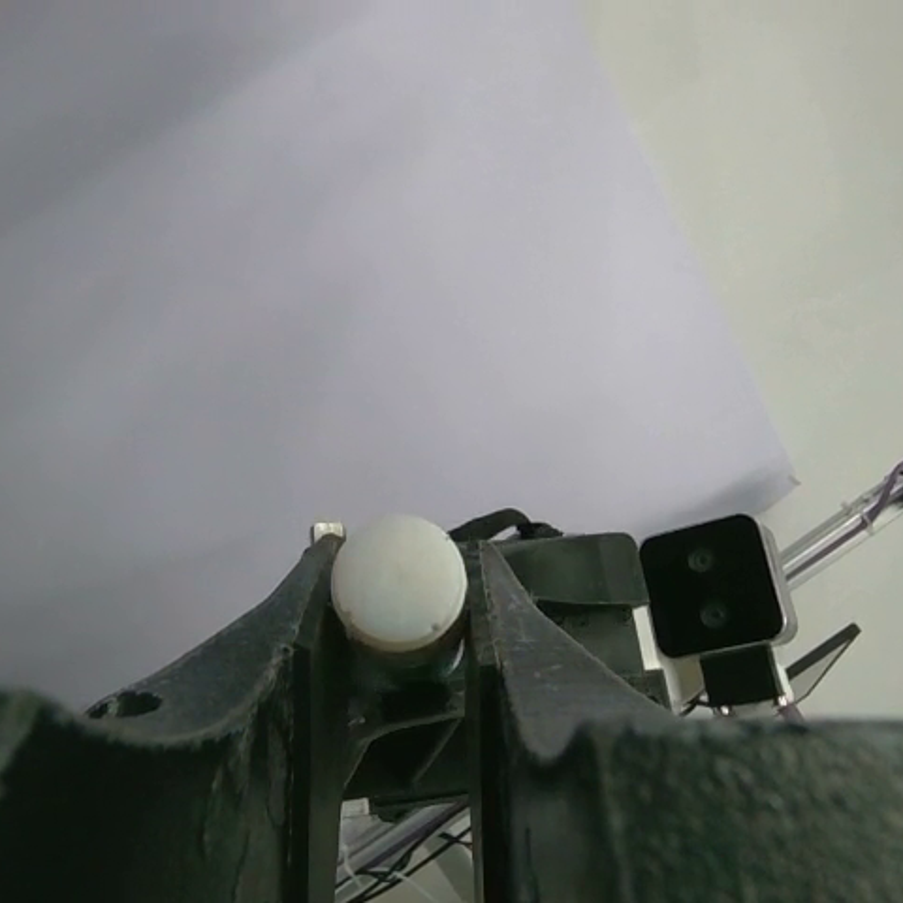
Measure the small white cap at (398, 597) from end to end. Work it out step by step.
True size ~ 1.7 cm
Opposite edges: (398, 516), (398, 651)
Size in pixels = 651 - 516 = 135 px
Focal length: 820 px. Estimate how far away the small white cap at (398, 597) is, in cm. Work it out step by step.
Depth = focal length * true size / size in pixels = 820 * 1.7 / 135 = 10.3 cm
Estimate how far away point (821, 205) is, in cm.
97.0
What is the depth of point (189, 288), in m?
0.774
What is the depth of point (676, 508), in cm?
92.0
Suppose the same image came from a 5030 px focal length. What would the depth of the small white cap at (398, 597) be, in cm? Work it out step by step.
Depth = focal length * true size / size in pixels = 5030 * 1.7 / 135 = 63.3 cm
